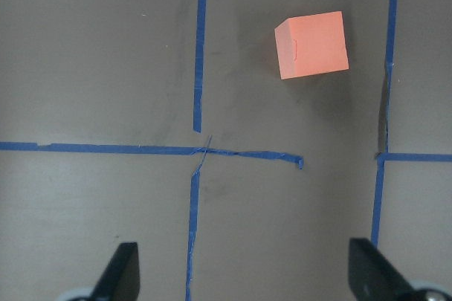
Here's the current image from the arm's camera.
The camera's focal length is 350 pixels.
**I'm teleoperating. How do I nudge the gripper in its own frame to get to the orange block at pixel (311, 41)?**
right by 8.7 cm / up by 12.3 cm / forward by 22.0 cm

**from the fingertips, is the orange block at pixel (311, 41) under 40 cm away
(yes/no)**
yes

